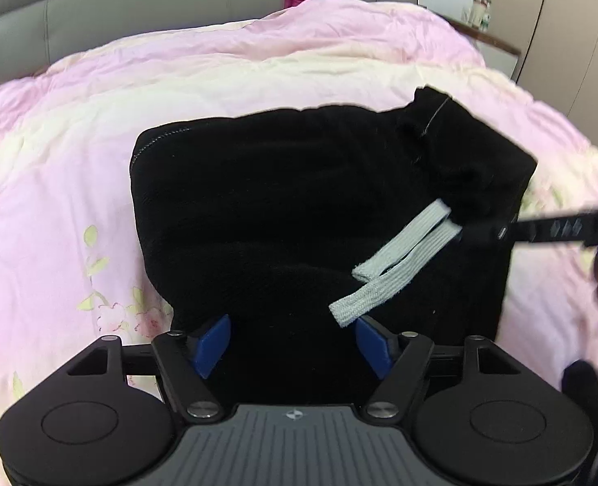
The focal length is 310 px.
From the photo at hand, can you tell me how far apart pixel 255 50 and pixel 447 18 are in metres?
1.30

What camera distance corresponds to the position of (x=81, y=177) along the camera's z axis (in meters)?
0.28

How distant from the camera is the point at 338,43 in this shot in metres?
0.60

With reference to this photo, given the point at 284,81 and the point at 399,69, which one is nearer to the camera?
the point at 284,81

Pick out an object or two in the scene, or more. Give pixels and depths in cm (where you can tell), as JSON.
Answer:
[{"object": "white drawstring", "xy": [390, 261]}, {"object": "grey headboard", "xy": [108, 12]}, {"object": "wooden ledge", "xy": [485, 36], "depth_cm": 109.8}]

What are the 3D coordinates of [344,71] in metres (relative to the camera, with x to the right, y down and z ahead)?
(0.091, -0.339, 0.533)

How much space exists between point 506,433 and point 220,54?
0.67 metres

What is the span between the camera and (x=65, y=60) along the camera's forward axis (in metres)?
0.57

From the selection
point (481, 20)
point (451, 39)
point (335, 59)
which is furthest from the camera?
point (481, 20)

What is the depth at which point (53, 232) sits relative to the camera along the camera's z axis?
0.761ft

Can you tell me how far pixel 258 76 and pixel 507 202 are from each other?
43.1 cm

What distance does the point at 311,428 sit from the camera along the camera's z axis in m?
0.05

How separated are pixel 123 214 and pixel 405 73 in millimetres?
636

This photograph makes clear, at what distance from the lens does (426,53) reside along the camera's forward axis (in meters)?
0.76

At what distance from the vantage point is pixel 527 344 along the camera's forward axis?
0.670 ft

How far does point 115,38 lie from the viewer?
28.28 inches

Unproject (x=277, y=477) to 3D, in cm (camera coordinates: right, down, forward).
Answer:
(-0.3, 3.9, 4.0)

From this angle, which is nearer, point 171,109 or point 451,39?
point 171,109
